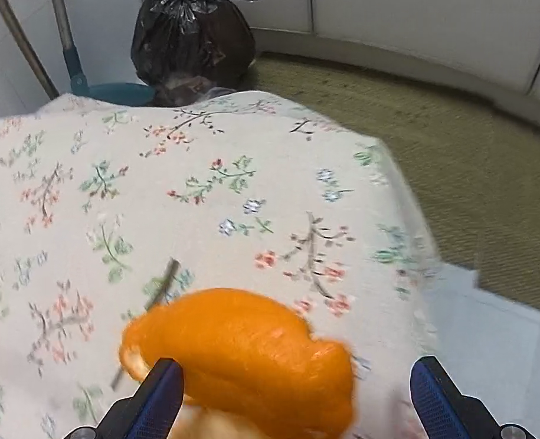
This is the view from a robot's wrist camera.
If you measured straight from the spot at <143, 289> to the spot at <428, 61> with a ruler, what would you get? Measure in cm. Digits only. 59.5
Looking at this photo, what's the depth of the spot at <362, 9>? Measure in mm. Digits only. 528
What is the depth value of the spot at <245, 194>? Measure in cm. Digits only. 20.2
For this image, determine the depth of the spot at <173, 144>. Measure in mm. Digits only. 230
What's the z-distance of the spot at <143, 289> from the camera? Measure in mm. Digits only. 176
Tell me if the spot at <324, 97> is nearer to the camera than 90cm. yes
